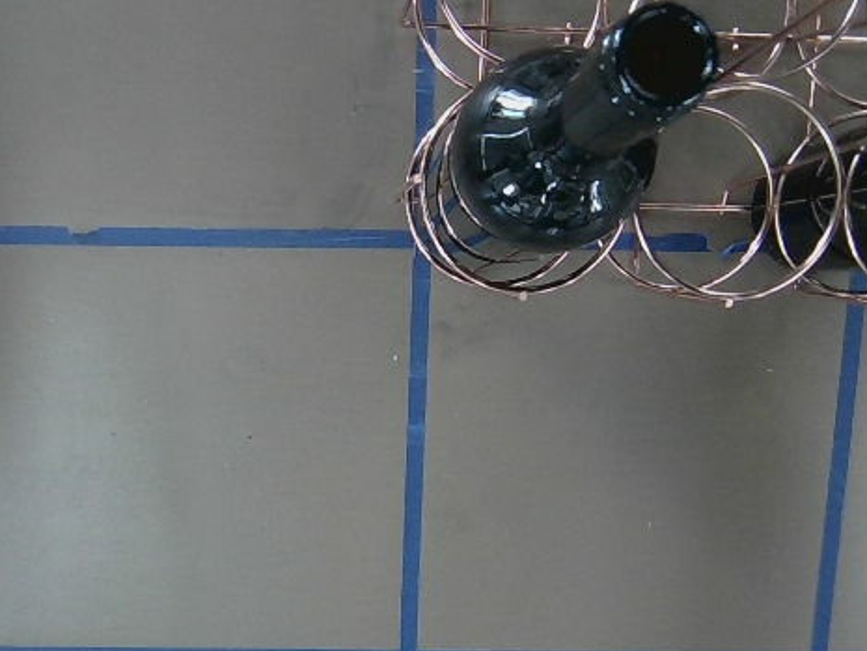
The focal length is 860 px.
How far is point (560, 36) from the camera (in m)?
0.446
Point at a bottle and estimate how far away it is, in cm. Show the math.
Location: (552, 153)
Opposite edges: (498, 67), (655, 161)
Size in pixels = √((655 - 498)² + (161 - 67)²) = 183 px
True size ≈ 6.2 cm
Distance from the camera = focal length · true size / size in pixels = 860 · 6.2 / 183 = 29.1 cm
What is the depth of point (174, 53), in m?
0.448
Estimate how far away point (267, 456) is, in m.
0.479
